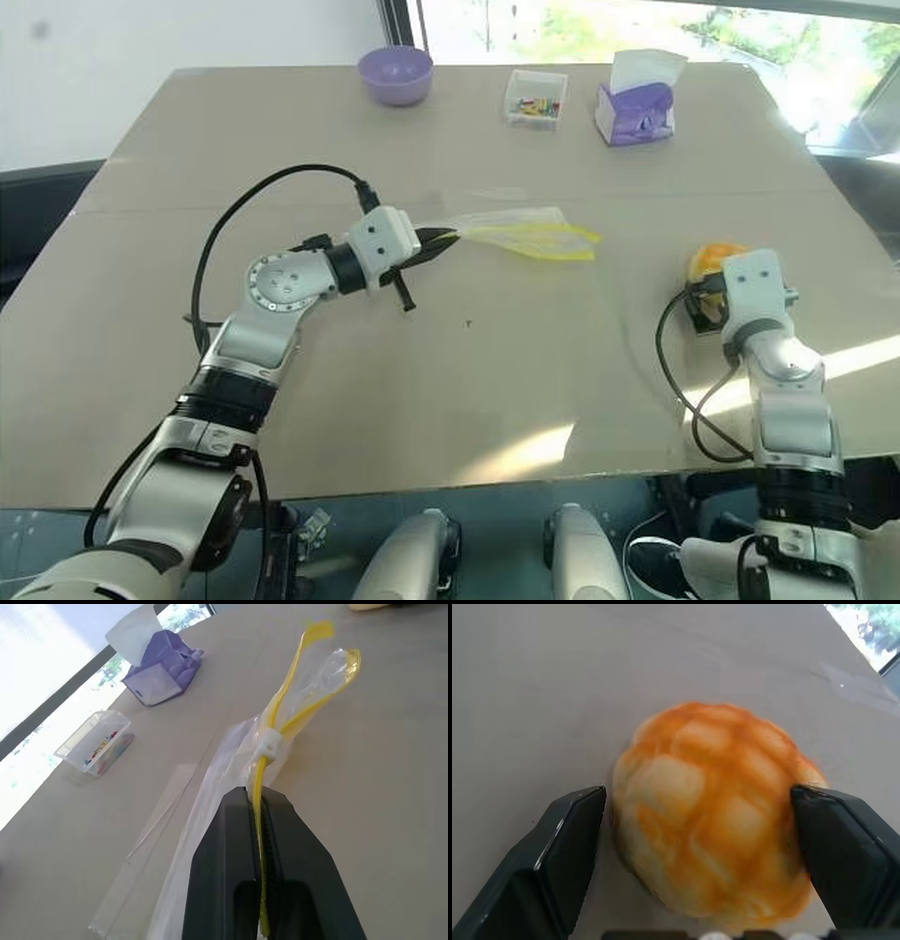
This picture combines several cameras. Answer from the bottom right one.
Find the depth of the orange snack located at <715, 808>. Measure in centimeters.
7.4cm or so.
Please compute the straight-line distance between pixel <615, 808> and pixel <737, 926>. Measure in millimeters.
Somewhere around 53mm.
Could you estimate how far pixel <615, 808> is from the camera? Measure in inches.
The camera is 3.7in from pixel <615, 808>.
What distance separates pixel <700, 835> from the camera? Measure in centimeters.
Pixel <700, 835> sits about 7.2cm away.
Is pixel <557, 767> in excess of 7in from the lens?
no
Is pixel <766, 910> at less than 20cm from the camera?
yes
